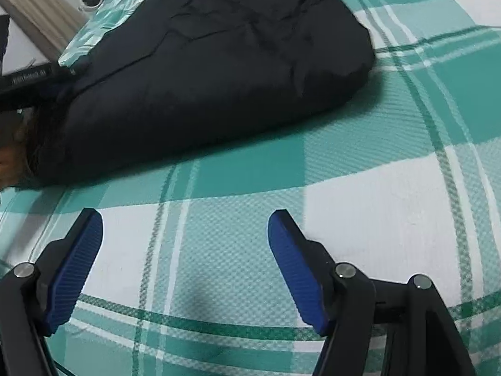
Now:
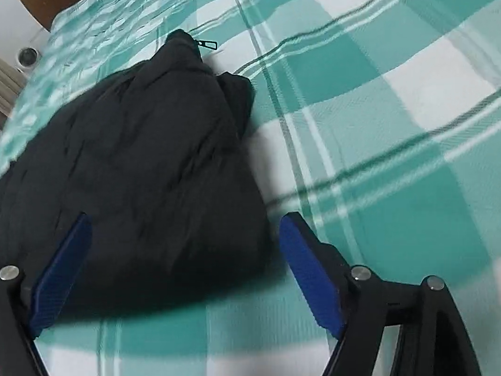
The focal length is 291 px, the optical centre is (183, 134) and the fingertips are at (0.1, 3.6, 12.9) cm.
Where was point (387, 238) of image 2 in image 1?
[467, 81]
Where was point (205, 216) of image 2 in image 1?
[318, 39]
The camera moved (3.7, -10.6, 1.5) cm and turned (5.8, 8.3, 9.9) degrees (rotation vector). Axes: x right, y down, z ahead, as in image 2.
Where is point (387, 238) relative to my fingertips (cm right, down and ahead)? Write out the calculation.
In image 1: (467, 81)
Lens distortion: too large to triangulate
Depth ≈ 12.4 cm
Right of the camera ≈ 11.3 cm
Down from the camera ≈ 5.8 cm
From the fingertips = (right, down, depth) - fingertips = (11.3, 5.8, 12.4) - (0.1, 3.6, 12.9) = (11.2, 2.2, -0.5) cm
Would closing now pinch that exact spot? no
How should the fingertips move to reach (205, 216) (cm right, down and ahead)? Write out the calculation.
In image 1: (318, 39)
Lens distortion: too large to triangulate
Depth ≈ 16.3 cm
Right of the camera = (x - centre x) × depth / focal length = (205 - 183) × 16.3 / 291 = 1.2 cm
Down from the camera = (y - centre y) × depth / focal length = (216 - 134) × 16.3 / 291 = 4.6 cm
From the fingertips = (right, down, depth) - fingertips = (1.2, 4.6, 16.3) - (0.1, 3.6, 12.9) = (1.1, 1.0, 3.4) cm
Would closing now pinch that exact spot? no
